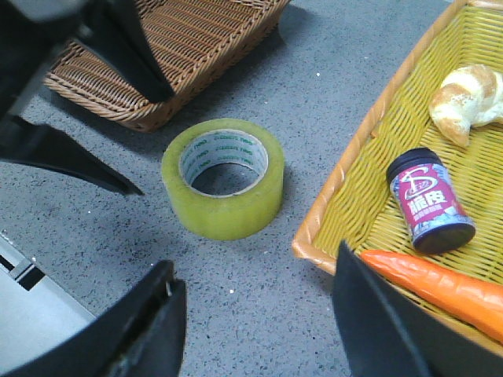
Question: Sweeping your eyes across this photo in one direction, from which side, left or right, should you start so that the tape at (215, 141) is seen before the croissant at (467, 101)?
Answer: left

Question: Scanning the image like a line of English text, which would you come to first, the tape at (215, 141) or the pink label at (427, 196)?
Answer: the tape

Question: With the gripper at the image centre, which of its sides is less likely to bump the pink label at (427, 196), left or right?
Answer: left

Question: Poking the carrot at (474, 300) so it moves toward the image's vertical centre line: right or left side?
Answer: right

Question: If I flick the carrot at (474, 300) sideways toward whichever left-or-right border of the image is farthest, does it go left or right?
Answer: left

